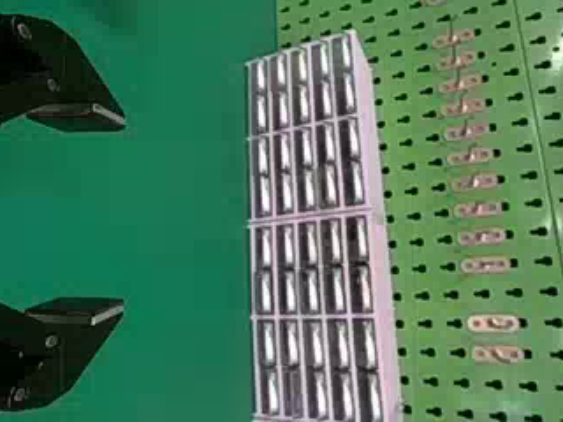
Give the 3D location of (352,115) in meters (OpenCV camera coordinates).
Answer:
(0.121, -0.163, 0.644)

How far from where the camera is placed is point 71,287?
36.8cm

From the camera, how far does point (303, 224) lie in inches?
25.74

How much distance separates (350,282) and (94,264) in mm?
370

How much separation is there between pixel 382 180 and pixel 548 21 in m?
0.41

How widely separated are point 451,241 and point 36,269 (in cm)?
63.9

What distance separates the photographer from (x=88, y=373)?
1.223 ft

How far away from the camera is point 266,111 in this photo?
720 mm

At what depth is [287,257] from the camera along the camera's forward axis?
2.140ft

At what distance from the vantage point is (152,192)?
0.49 metres

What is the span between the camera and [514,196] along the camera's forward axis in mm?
657

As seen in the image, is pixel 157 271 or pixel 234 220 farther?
pixel 234 220

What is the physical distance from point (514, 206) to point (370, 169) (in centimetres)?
26.1

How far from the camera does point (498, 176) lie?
674mm

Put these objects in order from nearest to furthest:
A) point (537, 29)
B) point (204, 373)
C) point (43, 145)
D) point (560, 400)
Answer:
point (43, 145)
point (204, 373)
point (560, 400)
point (537, 29)

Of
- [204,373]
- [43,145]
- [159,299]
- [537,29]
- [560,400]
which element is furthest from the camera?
[537,29]

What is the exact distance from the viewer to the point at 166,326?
47.9 centimetres

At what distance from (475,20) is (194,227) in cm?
67.2

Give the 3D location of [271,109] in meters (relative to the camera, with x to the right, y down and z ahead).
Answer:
(-0.018, -0.190, 0.716)

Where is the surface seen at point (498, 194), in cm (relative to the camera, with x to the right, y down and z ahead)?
(38.7, -3.0, 66.8)

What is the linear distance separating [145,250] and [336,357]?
13.35 inches

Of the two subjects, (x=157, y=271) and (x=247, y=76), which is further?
(x=247, y=76)

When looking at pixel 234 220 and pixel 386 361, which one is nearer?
pixel 386 361
